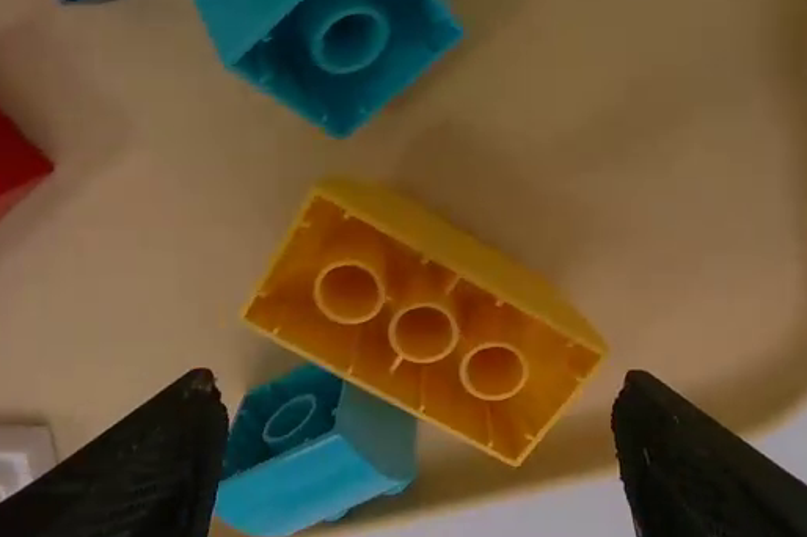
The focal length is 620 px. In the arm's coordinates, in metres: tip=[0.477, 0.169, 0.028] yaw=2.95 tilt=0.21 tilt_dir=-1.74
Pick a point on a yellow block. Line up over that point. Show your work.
Yellow block: at (427, 321)
Going straight down, the gripper lands at: (417, 344)
Gap right in the picture ≈ 0.002 m
Gap up in the picture ≈ 0.002 m
Picture right, in the arm's axes = (cos(yaw), sin(yaw)) = (cos(2.95), sin(2.95)) = (-0.982, 0.190)
Picture up, in the arm's axes = (-sin(yaw), cos(yaw)) = (-0.190, -0.982)
Move = gap right × picture right + gap up × picture up = 0.002 × (-0.982, 0.190) + 0.002 × (-0.190, -0.982) = (-0.002, -0.002) m
Target = tip + move = (0.477, 0.169) + (-0.002, -0.002) = (0.475, 0.167) m
Distance to move = √((-0.002)² + (-0.002)²) = 0.003 m
Lined up already (within 0.02 m)? 0.003 < 0.02, so yes
